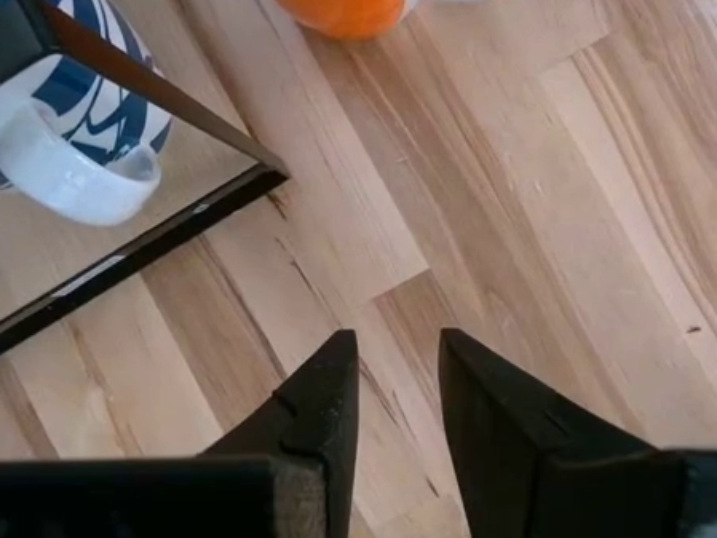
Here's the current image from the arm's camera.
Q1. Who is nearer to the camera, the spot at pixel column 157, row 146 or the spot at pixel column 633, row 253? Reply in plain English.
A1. Of the spot at pixel column 157, row 146 and the spot at pixel column 633, row 253, the lower depth value goes to the spot at pixel column 157, row 146.

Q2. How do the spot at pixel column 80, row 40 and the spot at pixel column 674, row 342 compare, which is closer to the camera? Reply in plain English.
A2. Of the spot at pixel column 80, row 40 and the spot at pixel column 674, row 342, the one in front from the camera's view is the spot at pixel column 80, row 40.

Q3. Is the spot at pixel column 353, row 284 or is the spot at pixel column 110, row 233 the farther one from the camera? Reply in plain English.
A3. Of the spot at pixel column 353, row 284 and the spot at pixel column 110, row 233, the one with the larger depth is the spot at pixel column 353, row 284.

